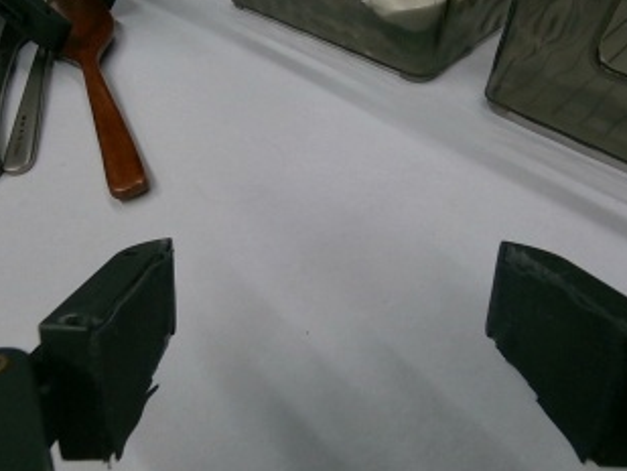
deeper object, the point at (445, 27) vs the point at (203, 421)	point at (445, 27)
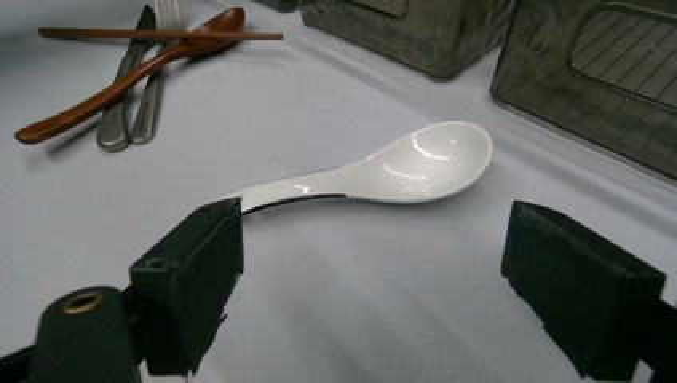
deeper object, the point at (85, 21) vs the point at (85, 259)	point at (85, 21)
